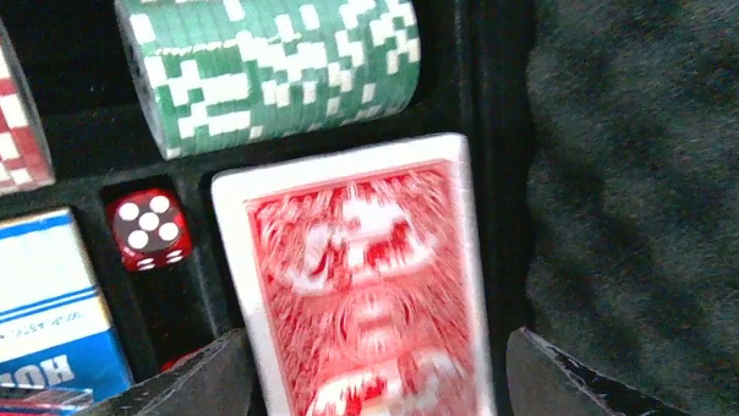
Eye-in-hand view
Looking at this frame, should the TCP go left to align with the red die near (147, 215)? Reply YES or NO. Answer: YES
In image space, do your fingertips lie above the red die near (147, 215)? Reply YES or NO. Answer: NO
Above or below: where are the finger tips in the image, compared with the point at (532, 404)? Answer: above
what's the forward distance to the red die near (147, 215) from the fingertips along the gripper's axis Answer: approximately 18 millimeters
